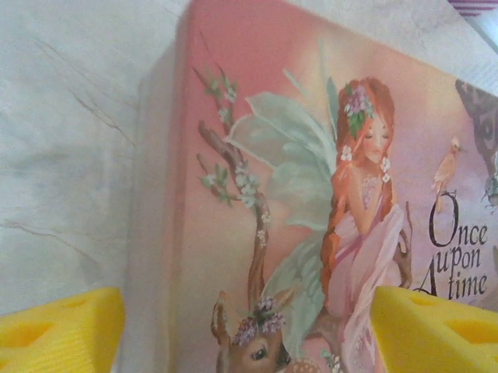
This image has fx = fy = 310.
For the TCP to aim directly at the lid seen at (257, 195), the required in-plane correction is 0.3 centimetres right and 3.1 centimetres up.
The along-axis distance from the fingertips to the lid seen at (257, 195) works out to 1.2 centimetres.
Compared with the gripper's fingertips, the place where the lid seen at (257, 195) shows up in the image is higher.
